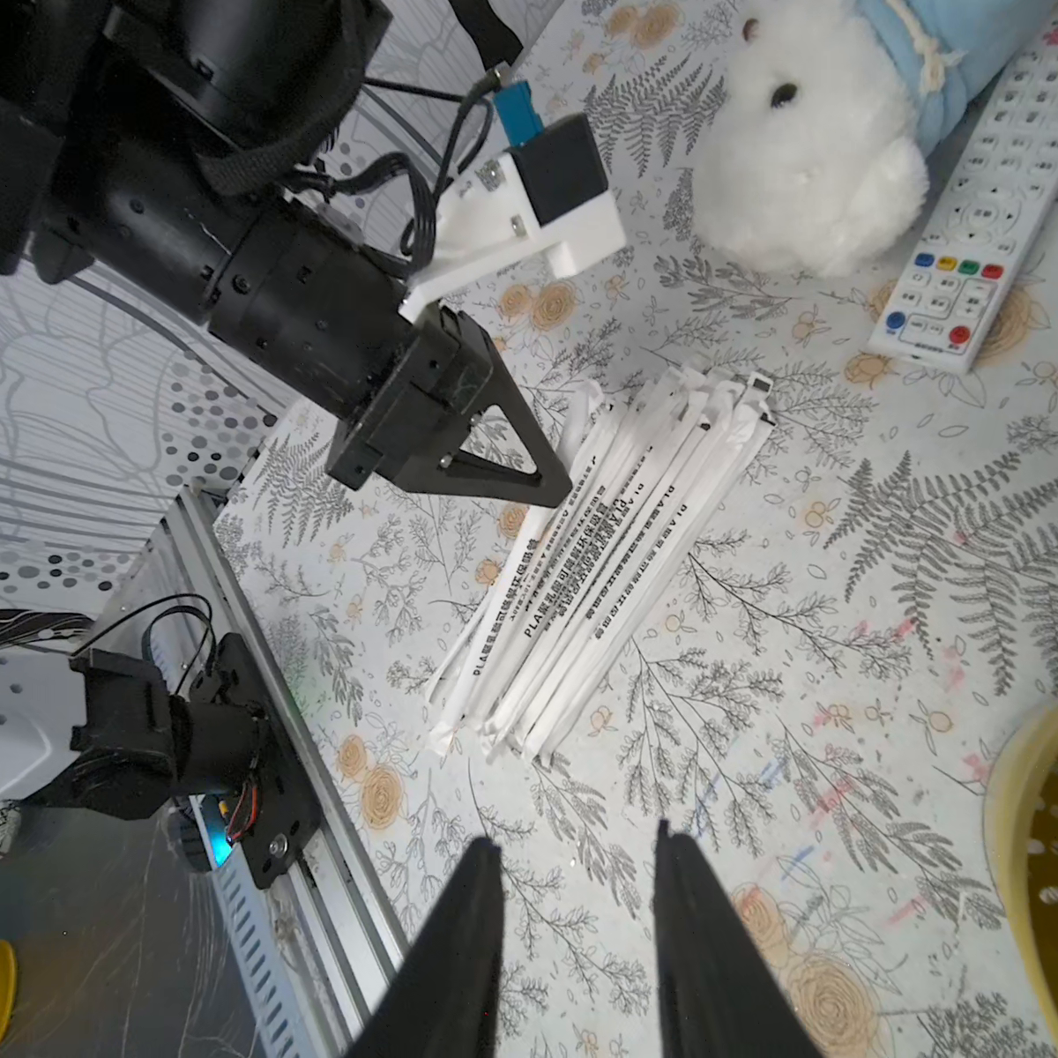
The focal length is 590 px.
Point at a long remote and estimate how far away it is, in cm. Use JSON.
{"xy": [1054, 85], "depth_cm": 29.2}
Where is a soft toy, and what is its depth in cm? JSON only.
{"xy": [854, 78], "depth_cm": 27.1}
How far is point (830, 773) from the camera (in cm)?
28.2
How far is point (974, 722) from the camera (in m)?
0.26
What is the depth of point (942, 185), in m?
0.32
